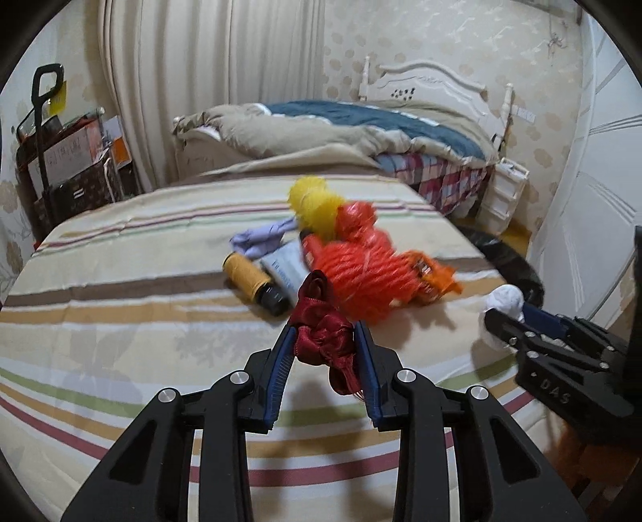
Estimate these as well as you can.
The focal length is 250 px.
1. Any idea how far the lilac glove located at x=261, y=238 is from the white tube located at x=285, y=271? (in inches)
~2.5 in
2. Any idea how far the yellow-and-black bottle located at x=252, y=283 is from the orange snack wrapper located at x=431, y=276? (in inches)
~5.9 in
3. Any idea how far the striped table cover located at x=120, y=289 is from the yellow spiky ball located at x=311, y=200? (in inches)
~9.3 in
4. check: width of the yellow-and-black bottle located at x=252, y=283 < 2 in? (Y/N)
Y
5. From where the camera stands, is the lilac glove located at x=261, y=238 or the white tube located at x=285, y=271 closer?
The white tube
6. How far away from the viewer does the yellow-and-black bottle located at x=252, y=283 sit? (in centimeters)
~19.6 cm
